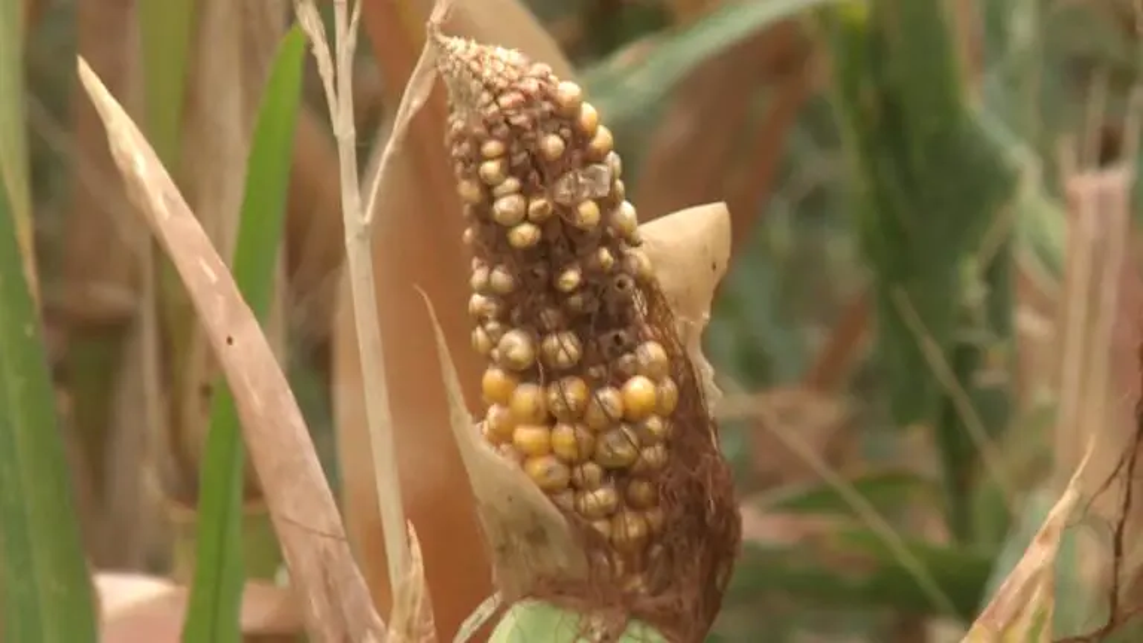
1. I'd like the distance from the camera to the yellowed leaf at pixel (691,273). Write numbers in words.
five hundred eighteen millimetres
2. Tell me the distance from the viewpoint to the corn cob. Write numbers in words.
four hundred eighty-two millimetres
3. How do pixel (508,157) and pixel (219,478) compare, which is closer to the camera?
pixel (508,157)
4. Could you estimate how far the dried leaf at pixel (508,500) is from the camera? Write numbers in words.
four hundred eighty-one millimetres
